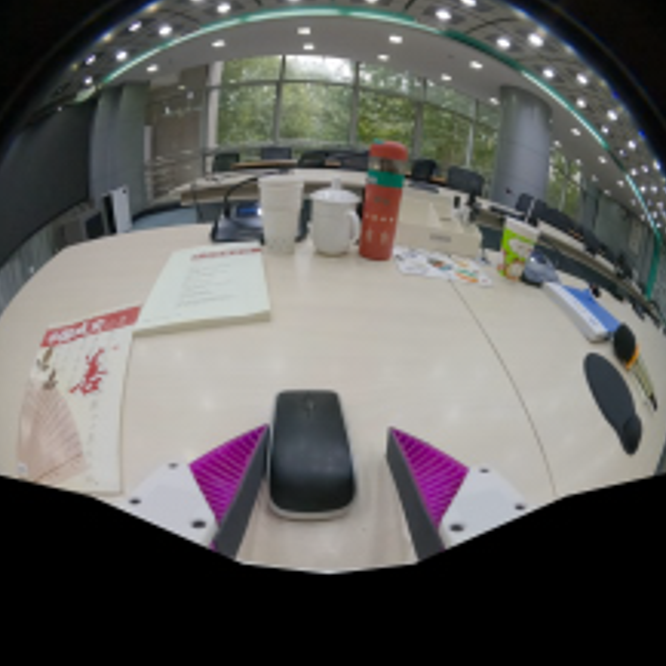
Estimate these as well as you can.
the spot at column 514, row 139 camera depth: 2.47 m
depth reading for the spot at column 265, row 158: 3.50 m
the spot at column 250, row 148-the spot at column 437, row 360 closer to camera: The spot at column 437, row 360
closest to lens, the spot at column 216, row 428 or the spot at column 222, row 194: The spot at column 216, row 428
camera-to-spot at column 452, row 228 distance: 0.56 m
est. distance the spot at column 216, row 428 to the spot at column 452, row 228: 0.62 m
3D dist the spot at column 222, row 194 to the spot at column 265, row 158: 2.84 m
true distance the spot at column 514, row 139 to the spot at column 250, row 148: 4.64 m
